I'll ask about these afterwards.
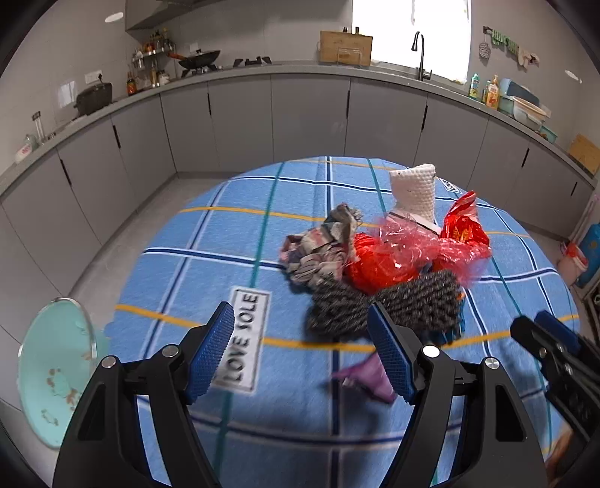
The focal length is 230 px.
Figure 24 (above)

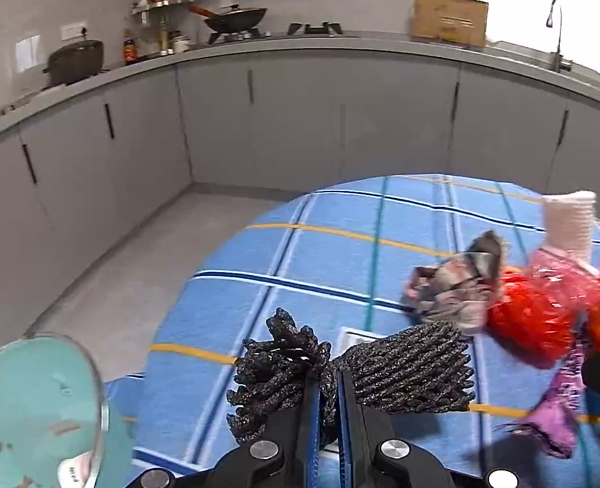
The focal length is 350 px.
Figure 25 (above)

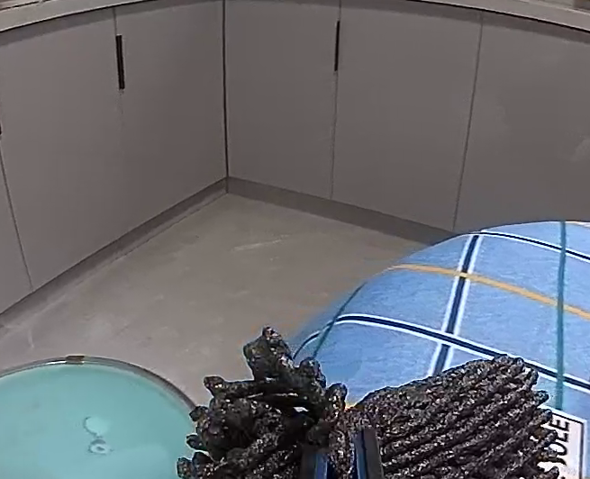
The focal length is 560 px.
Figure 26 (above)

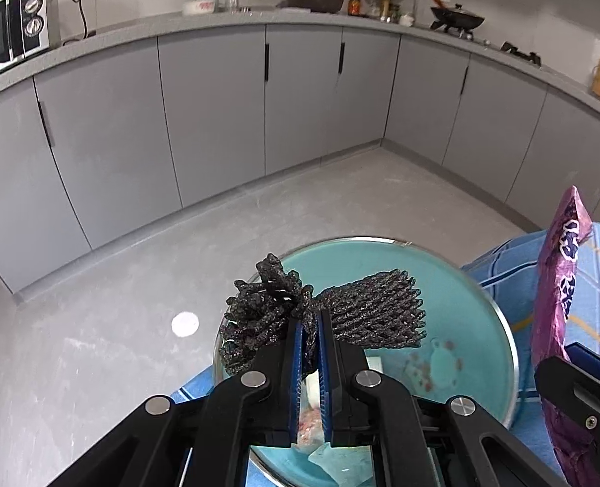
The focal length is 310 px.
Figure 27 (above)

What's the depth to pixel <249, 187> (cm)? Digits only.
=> 131.9
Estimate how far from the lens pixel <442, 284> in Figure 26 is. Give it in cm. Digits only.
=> 39.8
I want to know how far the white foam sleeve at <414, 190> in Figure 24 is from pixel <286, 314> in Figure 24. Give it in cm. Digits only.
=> 16.6
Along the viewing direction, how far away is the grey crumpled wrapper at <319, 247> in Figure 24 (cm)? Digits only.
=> 20.4
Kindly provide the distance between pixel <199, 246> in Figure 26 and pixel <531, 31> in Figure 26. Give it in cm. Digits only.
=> 112.9
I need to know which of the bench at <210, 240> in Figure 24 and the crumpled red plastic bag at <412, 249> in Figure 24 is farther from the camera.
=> bench
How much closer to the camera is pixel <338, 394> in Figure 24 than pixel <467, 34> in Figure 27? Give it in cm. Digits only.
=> 105.3
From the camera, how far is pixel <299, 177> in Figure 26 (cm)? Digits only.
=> 182.3
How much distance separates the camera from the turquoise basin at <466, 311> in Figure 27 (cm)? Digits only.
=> 23.7
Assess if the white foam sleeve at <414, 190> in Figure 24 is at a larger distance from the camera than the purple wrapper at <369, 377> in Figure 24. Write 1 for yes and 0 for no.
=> 1
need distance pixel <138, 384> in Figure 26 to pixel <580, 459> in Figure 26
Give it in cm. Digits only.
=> 27.0
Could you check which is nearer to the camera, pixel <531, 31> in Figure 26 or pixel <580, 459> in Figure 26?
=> pixel <580, 459> in Figure 26
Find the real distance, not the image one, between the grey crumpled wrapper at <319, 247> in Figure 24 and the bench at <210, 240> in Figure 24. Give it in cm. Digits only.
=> 12.8
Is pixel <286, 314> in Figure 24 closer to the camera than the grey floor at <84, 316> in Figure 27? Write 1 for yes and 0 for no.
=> 1
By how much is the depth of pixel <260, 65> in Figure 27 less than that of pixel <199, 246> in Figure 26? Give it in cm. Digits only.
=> 72.4
